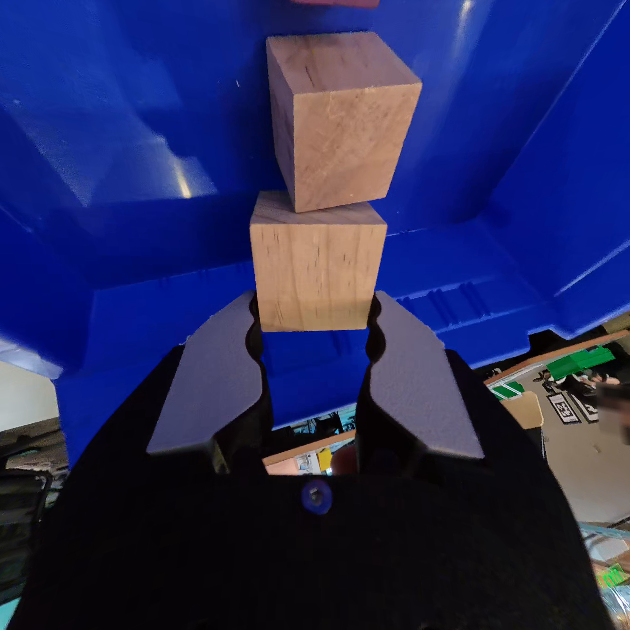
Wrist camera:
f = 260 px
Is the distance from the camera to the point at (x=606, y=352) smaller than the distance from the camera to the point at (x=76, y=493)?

nope

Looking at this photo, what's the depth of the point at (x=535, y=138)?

The point at (x=535, y=138) sits about 15.1 cm away.

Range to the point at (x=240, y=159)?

11.8 cm.

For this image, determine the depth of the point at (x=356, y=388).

Depth: 14.0 cm.

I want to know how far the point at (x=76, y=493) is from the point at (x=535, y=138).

Roughly 24.1 cm in a straight line.

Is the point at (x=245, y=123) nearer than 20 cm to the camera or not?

yep

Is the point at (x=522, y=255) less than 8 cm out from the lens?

nope

